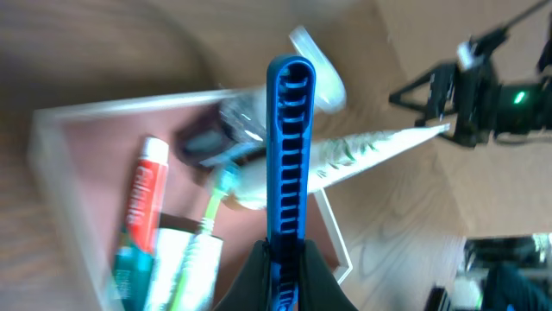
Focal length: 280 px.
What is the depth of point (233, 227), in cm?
29.9
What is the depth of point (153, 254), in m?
0.216
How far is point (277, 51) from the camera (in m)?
0.431
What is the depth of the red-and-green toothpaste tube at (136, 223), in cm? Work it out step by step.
True span ≈ 2.5 cm
Edge pixels: (124, 221), (157, 227)
Span in pixels = sqrt((157 - 124)^2 + (227 - 221)^2) = 34 px
Depth = focal length * true span / span in pixels = 280 * 2.5 / 34 = 20.6 cm
